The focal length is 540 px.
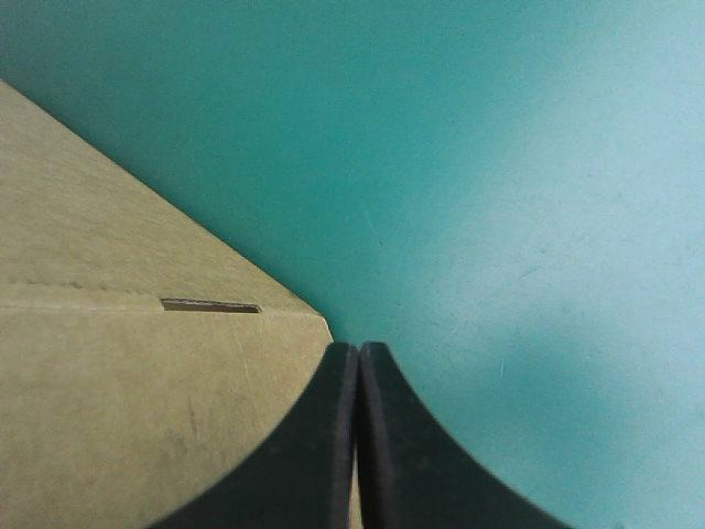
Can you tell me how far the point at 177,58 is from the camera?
13.44 inches

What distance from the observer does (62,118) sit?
1.211 feet

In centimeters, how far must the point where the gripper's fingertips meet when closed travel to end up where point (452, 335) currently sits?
14.4

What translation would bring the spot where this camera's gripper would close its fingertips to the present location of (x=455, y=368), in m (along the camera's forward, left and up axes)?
(0.132, -0.047, -0.028)

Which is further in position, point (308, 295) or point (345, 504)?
point (308, 295)

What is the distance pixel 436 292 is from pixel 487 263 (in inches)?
1.09

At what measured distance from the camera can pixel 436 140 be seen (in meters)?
0.28

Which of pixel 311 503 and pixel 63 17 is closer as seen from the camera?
pixel 311 503

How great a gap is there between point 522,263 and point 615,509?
107 millimetres

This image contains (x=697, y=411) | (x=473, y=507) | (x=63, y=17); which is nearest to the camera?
(x=473, y=507)

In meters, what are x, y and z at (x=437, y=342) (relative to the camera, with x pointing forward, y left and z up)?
(0.259, -0.041, -0.049)

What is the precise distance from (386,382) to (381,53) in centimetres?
23.2

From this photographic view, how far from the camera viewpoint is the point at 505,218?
0.843ft

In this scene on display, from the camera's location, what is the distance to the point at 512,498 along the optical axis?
66 millimetres

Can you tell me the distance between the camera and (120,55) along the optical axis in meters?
0.36

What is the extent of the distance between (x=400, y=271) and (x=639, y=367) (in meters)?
0.11

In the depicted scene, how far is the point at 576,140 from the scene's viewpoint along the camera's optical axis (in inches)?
9.87

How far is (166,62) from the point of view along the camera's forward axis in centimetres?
34.4

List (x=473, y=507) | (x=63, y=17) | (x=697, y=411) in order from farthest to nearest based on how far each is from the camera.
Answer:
(x=63, y=17)
(x=697, y=411)
(x=473, y=507)

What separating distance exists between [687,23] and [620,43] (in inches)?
1.09

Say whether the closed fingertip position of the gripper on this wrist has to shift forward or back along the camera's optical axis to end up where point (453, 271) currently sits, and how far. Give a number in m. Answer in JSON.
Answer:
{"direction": "forward", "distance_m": 0.140}

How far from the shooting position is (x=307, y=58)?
0.31m

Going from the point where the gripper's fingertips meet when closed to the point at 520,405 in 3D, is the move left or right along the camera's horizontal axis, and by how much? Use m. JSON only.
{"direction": "right", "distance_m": 0.074}

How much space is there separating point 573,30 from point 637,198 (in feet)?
0.28

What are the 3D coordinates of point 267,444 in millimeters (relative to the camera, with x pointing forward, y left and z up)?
(79, 12, -30)

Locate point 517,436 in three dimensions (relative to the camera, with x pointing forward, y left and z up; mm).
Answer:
(241, -73, -87)

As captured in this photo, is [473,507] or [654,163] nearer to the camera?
[473,507]
